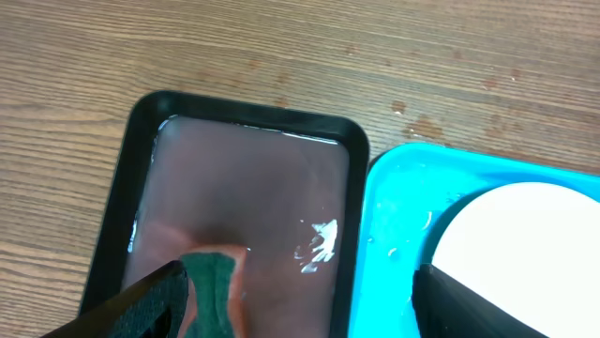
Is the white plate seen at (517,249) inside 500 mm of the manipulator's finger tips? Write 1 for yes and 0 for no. 1
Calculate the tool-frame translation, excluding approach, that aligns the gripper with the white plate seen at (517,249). right: 185 mm and down: 101 mm
